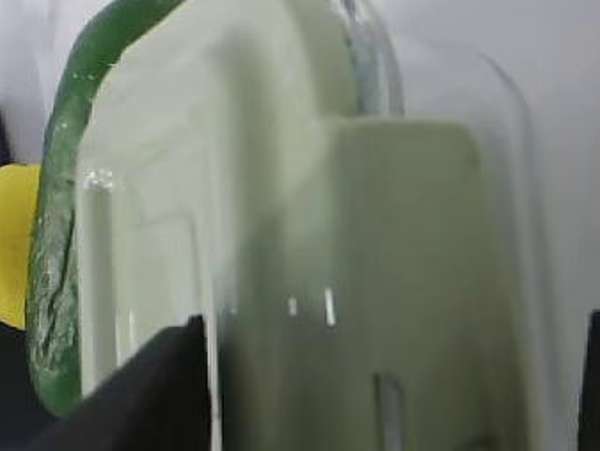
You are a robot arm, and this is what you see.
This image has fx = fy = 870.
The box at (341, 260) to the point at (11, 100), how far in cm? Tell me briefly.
The distance separating the box at (341, 260) and the point at (11, 100) is roughly 43.4 cm.
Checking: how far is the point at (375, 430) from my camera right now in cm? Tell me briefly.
The distance between the lens and the point at (375, 430) is 10.2 cm.
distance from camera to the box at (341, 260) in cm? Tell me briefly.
The camera is separated from the box at (341, 260) by 10.2 cm.
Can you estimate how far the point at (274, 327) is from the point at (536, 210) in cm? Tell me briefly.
Taking depth into account, the point at (536, 210) and the point at (274, 327) are 6.7 cm apart.
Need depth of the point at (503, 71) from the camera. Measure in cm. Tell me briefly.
The distance between the lens and the point at (503, 71) is 16.2 cm.
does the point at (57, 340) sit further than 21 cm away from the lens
yes
